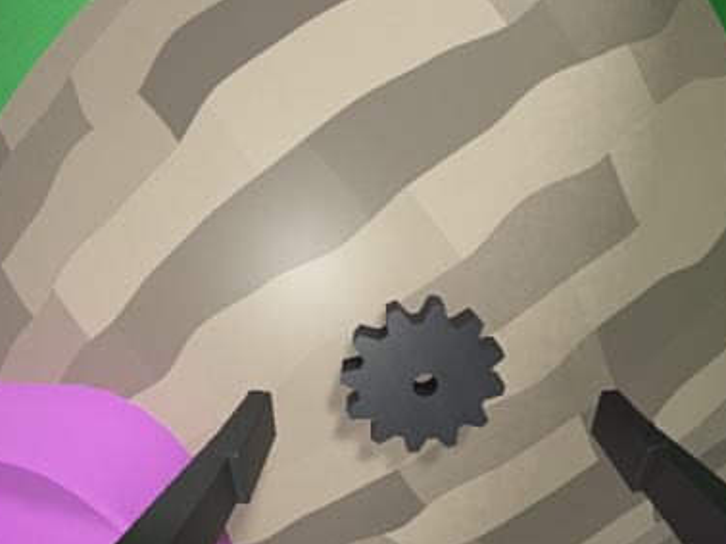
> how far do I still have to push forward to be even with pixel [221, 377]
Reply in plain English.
0.8 cm along the approach axis.
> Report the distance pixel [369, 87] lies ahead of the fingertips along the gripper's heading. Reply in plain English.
1.0 cm along the approach axis.
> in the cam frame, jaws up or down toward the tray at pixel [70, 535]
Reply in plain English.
It has to go down to point at the tray.
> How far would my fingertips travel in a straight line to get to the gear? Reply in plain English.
2.1 cm away.
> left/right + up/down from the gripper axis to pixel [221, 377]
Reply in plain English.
Needs 6.7 cm left and 0.8 cm up to point at pixel [221, 377].
